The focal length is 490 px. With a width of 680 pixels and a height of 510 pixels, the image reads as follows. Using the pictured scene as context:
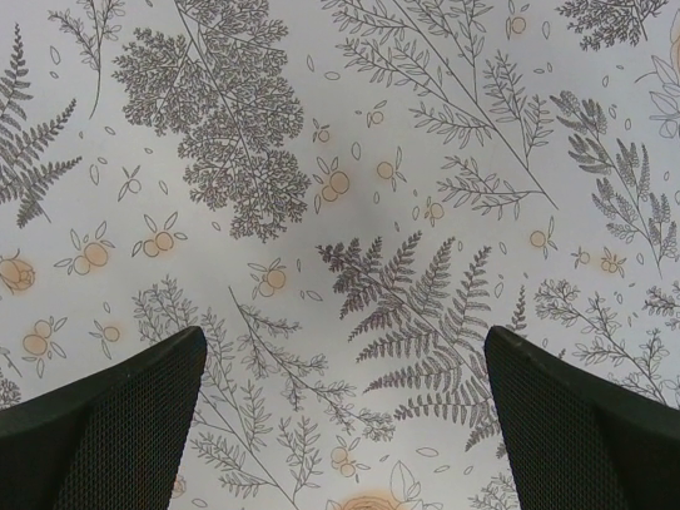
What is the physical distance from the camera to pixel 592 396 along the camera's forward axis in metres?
0.09

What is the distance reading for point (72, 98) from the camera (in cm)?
24.8

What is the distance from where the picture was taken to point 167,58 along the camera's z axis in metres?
0.25

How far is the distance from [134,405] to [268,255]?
16.0 cm

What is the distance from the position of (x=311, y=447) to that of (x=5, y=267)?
189 mm

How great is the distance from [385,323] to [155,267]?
124mm

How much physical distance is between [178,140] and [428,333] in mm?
164

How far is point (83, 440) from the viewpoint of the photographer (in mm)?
81

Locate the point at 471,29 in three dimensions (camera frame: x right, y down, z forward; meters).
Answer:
(0.065, -0.111, 0.245)

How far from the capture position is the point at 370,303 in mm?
260

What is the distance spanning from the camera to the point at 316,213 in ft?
0.84

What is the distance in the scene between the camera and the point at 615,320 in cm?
26.1

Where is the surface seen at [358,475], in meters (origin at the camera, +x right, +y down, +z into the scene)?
(0.011, 0.124, 0.272)

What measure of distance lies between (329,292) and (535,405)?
16.0 centimetres

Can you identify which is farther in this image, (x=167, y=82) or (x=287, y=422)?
(x=287, y=422)

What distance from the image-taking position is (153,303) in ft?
0.85

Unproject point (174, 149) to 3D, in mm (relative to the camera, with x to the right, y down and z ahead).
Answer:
(-83, -53, 251)

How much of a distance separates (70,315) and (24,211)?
58 mm

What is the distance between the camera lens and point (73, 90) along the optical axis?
248mm
